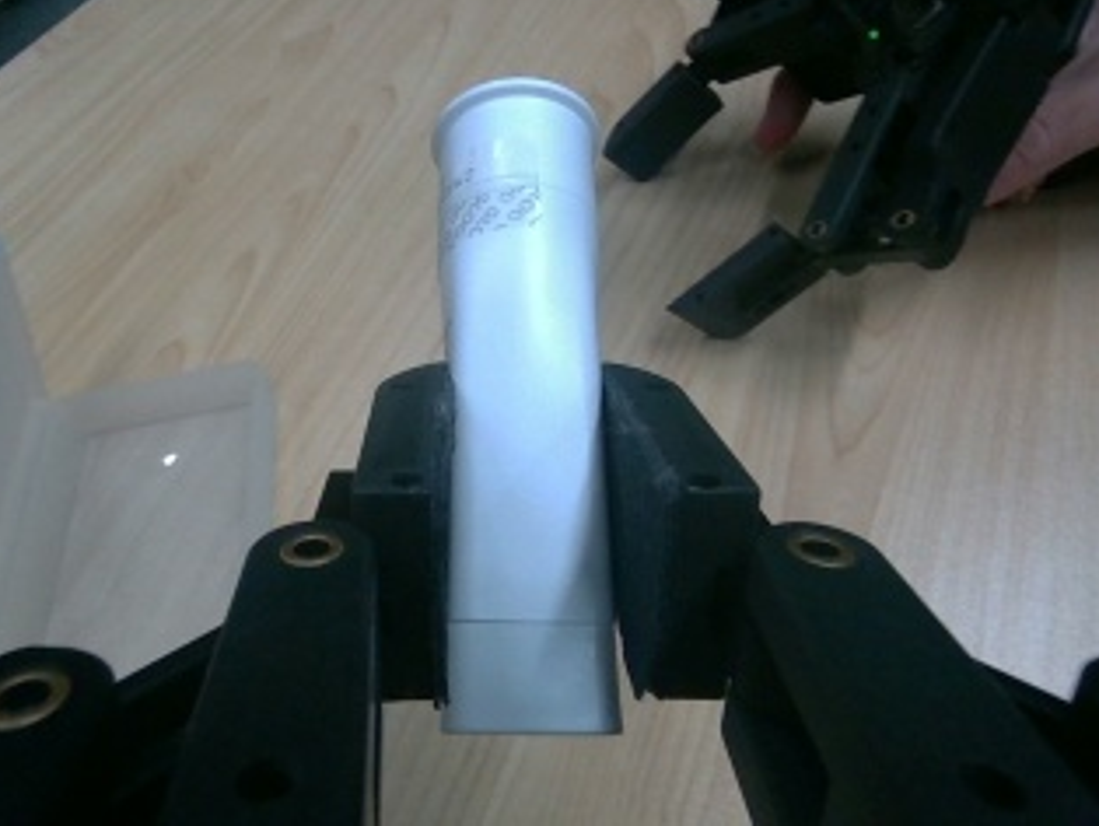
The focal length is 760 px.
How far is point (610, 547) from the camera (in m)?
0.094
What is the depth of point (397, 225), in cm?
29.7
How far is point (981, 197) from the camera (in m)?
0.189
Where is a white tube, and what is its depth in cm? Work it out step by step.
Position in the image: (516, 386)
Edge pixels: (456, 407), (599, 405)
Size in pixels = √((599 - 456)² + (407 - 405)²) = 143 px
Actual size ≈ 1.9 cm
Depth = focal length · actual size / size in pixels = 760 · 1.9 / 143 = 10.1 cm
